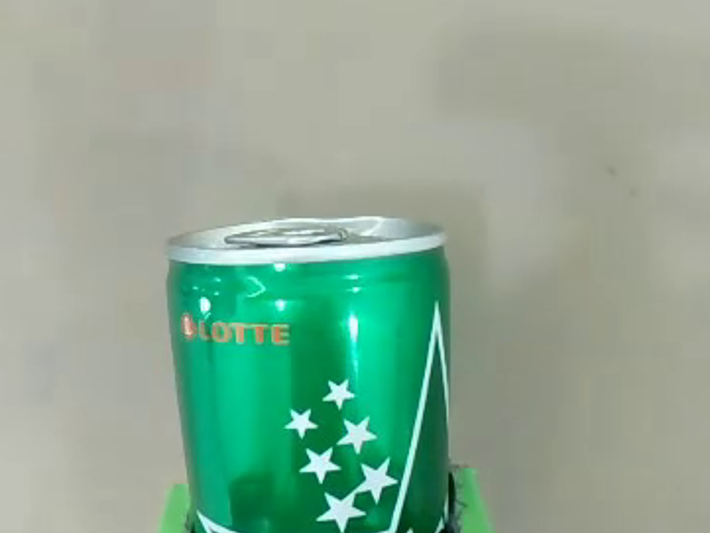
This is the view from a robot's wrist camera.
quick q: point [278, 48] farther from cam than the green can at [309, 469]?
yes
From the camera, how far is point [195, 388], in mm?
114 millimeters
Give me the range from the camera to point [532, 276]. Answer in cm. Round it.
17 centimeters
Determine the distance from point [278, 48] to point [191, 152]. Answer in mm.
36 millimeters
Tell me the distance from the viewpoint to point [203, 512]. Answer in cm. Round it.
12 centimeters
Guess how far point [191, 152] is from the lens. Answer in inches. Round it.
7 inches
